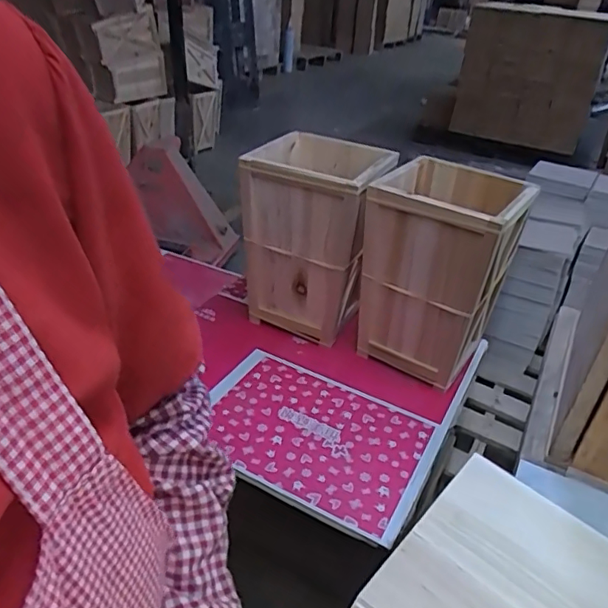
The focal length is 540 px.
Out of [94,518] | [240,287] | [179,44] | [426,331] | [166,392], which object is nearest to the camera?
[94,518]

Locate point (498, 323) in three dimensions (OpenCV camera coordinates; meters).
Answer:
(0.583, 0.059, 1.626)

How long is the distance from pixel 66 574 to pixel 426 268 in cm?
83.4

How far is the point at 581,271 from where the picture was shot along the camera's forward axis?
1.647 metres

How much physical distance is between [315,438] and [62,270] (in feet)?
2.566

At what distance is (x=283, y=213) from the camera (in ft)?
3.375

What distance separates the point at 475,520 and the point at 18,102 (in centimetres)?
46.9

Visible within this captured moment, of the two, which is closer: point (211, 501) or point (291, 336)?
point (211, 501)

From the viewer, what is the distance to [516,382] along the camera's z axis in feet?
5.784

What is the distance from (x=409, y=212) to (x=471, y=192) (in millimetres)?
237

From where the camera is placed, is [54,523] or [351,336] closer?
[54,523]

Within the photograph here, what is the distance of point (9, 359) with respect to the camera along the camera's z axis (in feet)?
0.618

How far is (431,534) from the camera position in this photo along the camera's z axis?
469 millimetres

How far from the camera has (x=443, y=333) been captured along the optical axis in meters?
1.011

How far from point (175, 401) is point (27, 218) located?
190 millimetres

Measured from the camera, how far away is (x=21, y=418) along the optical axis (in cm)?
19.1

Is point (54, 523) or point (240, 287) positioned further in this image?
point (240, 287)

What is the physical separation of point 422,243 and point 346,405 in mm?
337

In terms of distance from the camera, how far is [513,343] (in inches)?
64.98

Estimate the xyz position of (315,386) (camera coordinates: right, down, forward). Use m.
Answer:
(0.023, 0.163, 1.072)

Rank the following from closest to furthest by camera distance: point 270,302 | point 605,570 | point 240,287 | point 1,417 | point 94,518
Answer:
point 1,417, point 94,518, point 605,570, point 270,302, point 240,287

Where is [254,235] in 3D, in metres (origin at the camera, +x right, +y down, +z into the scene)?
(-0.100, -0.138, 1.084)

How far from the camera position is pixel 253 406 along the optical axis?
1015mm
